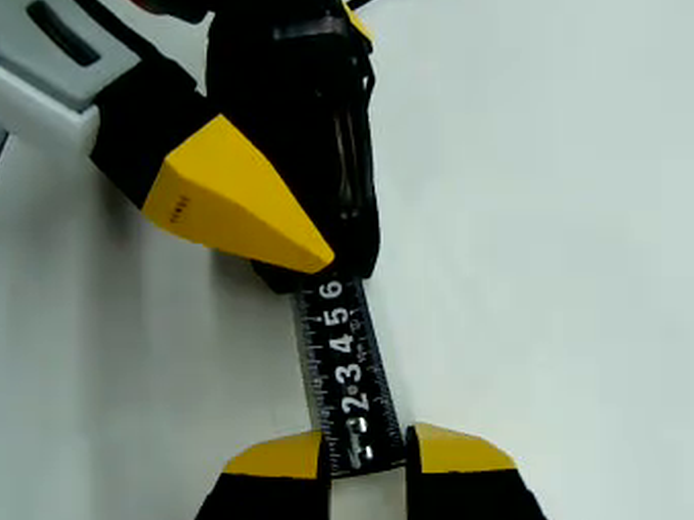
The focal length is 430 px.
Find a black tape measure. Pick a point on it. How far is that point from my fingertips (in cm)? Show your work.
Where the fingertips would meet: pixel (386, 424), depth: about 12.5 cm
Black tape measure: pixel (347, 379), depth: about 12.3 cm
Forward = object depth - fingertip depth = 12.3 - 12.5 = -0.2 cm
Right of the fingertips: about -1.2 cm
Down from the fingertips: about -1.6 cm
Straight-line distance = sqrt(forward^2 + right^2 + down^2) = sqrt((-0.2)^2 + (-1.2)^2 + (-1.6)^2) = 2.0 cm
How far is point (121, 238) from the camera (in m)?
0.170
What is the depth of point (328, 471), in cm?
9.6
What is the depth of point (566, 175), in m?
0.177
